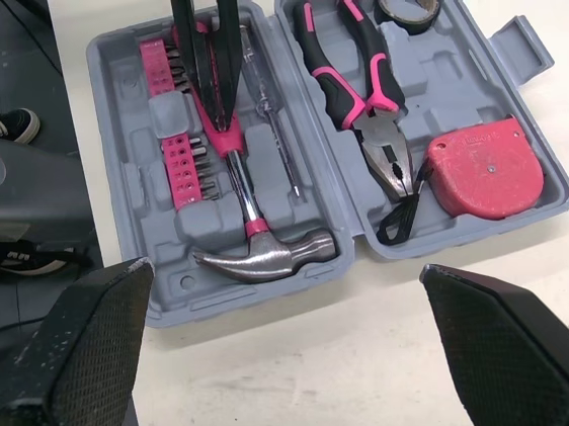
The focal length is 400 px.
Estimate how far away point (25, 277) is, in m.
1.030
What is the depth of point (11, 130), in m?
1.079
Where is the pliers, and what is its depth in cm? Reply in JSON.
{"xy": [371, 116], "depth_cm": 24.0}
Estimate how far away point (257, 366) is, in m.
0.209
